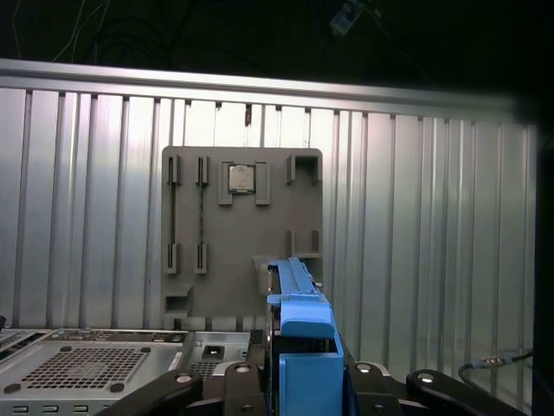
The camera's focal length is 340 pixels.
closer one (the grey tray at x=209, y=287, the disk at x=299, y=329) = the disk
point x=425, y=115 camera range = 47.8 centimetres
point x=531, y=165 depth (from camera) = 49.1 centimetres
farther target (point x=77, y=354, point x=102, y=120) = point x=102, y=120
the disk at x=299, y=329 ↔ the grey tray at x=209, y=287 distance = 34.0 centimetres
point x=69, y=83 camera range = 43.5 centimetres
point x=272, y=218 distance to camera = 44.6 centimetres
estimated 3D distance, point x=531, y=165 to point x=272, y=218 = 38.5 centimetres
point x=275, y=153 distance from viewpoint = 44.8 centimetres
